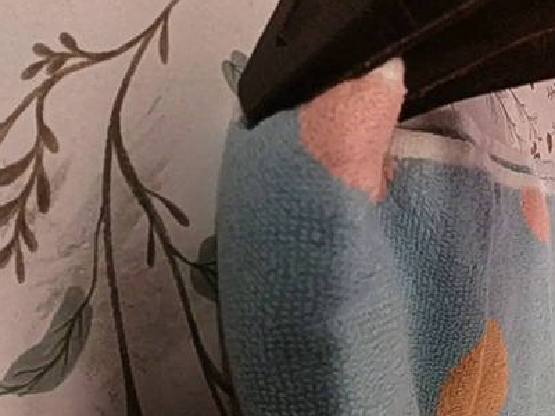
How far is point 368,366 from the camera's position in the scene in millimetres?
70

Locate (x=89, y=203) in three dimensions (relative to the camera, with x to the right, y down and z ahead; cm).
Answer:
(-3.5, -0.1, 8.4)

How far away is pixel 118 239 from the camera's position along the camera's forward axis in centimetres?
8.7

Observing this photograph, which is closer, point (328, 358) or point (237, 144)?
point (328, 358)

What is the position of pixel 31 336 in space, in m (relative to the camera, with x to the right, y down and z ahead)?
(-0.044, 0.022, 0.074)

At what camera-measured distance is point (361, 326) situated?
70mm

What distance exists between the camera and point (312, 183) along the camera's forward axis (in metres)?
0.073

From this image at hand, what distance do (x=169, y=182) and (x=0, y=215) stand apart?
3.5cm

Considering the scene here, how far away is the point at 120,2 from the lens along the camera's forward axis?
0.299 feet

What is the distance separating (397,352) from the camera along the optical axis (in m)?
0.075

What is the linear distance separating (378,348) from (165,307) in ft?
0.141

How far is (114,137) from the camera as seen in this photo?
0.088 metres

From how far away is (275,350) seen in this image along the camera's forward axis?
0.233 ft

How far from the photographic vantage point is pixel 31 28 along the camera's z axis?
0.079 metres

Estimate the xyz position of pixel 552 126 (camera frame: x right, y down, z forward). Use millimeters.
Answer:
(153, -48, 232)

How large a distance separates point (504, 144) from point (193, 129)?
0.144m

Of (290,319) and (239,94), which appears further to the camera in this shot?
(239,94)

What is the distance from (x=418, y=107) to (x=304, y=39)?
0.99 inches

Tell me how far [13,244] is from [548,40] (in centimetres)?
9.8

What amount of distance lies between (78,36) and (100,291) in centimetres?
5.0
